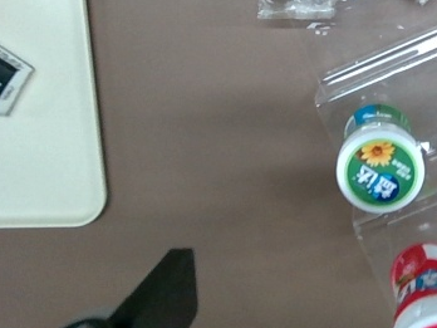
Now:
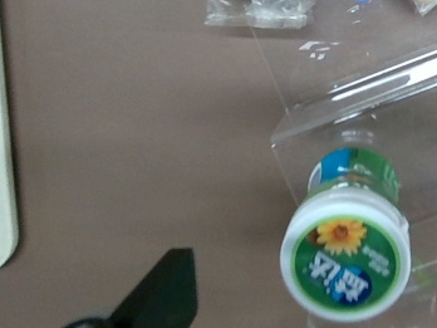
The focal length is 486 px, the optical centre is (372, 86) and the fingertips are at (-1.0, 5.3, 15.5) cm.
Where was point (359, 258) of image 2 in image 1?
[390, 168]
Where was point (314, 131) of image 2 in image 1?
[345, 94]
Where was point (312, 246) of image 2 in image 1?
[358, 161]
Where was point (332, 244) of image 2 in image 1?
[371, 159]
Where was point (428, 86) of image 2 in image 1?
[428, 57]
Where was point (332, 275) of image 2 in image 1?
[372, 181]
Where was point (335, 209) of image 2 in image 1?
[372, 135]
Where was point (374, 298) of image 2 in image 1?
[401, 196]
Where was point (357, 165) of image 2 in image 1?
[381, 113]
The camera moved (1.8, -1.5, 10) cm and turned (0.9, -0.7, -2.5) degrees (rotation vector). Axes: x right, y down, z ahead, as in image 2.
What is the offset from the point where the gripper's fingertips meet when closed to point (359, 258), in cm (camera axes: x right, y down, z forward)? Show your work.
Same point in image 1: (390, 168)
Lens distortion: small
Without the rotation = (390, 168) rotated by (-0.9, 0.7, 2.5) degrees = (392, 177)
Parallax in y = 177 - 258 = -81 px
Pixels from centre = 177 - 86 = 91 px
Depth = (focal length * move down - pixels from centre * move ahead) / parallax = (486 * (-1.5) - 91 * 10) / (-81) = (-729 - 910) / (-81) = -1639 / (-81) = 20.2 cm
Right of the camera = (x - centre x) * depth / focal length = (359 - 372) * 20.2 / 486 = -0.5 cm
Down from the camera = (y - centre y) * depth / focal length = (258 - 86) * 20.2 / 486 = 7.1 cm
From the fingertips = (right, down, depth) - fingertips = (-0.5, 7.1, 20.2) - (-1.0, 5.3, 15.5) = (0.5, 1.8, 4.7) cm
Between the fingers? no
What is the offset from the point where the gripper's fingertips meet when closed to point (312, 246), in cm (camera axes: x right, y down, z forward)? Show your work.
Same point in image 1: (358, 161)
Lens distortion: small
Without the rotation = (358, 161) rotated by (-0.9, 0.7, 2.5) degrees = (360, 168)
Parallax in y = 168 - 246 = -78 px
Pixels from centre = 168 - 86 = 82 px
Depth = (focal length * move down - pixels from centre * move ahead) / parallax = (486 * (-1.5) - 82 * 10) / (-78) = (-729 - 820) / (-78) = -1549 / (-78) = 19.9 cm
Right of the camera = (x - centre x) * depth / focal length = (312 - 372) * 19.9 / 486 = -2.5 cm
Down from the camera = (y - centre y) * depth / focal length = (246 - 86) * 19.9 / 486 = 6.6 cm
From the fingertips = (right, down, depth) - fingertips = (-2.5, 6.6, 19.9) - (-1.0, 5.3, 15.5) = (-1.5, 1.3, 4.4) cm
Between the fingers? no
